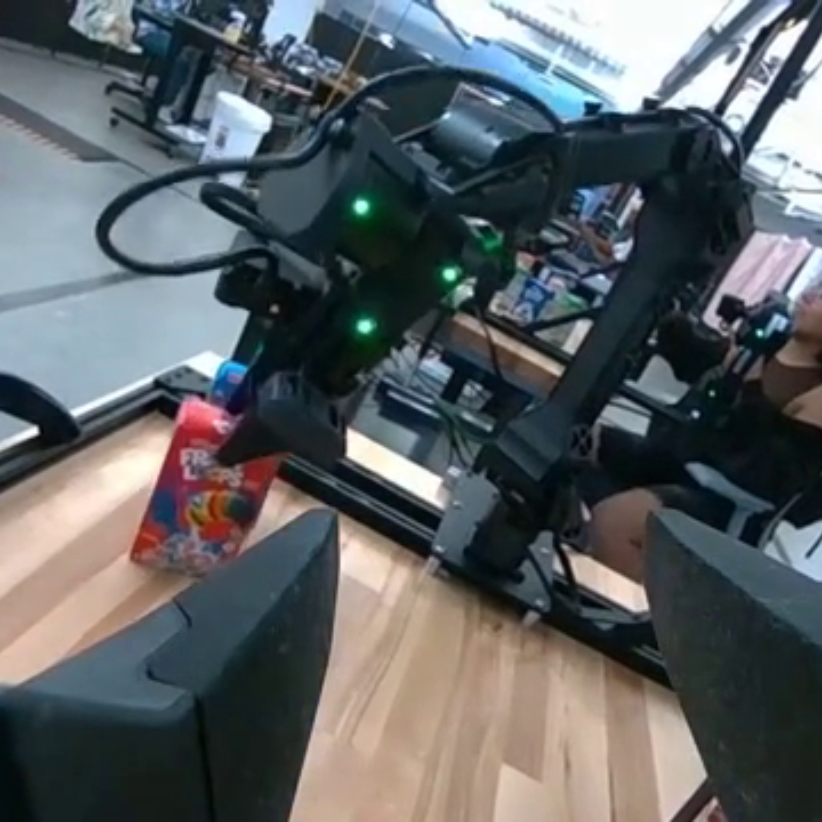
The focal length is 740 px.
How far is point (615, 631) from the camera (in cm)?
71.4
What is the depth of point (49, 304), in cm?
282.8
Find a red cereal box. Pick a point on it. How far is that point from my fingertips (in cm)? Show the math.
Where the fingertips would meet: pixel (502, 547), depth: about 11.0 cm
Red cereal box: pixel (208, 498), depth: about 52.3 cm
Forward = object depth - fingertip depth = 52.3 - 11.0 = 41.3 cm
Right of the fingertips: about -16.9 cm
Down from the fingertips: about 3.8 cm
Distance = sqrt(forward^2 + right^2 + down^2) = sqrt(41.3^2 + (-16.9)^2 + 3.8^2) = 44.8 cm
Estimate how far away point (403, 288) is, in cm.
43.2
